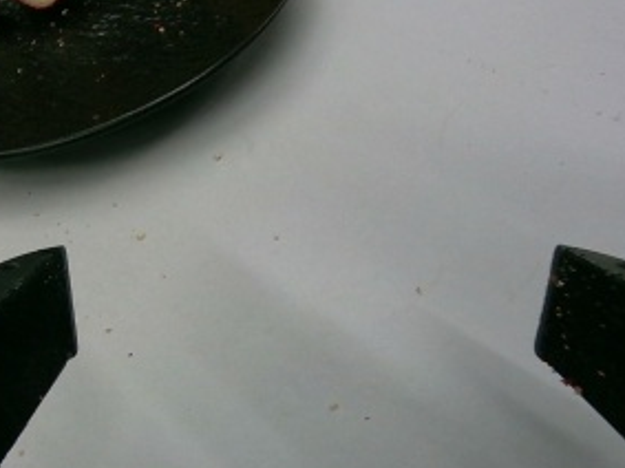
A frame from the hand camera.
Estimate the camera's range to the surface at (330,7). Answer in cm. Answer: 21.2 cm
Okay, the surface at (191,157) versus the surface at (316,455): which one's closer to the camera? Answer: The surface at (316,455)
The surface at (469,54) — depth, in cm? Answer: 18.6 cm
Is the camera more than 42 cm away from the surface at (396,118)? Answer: No
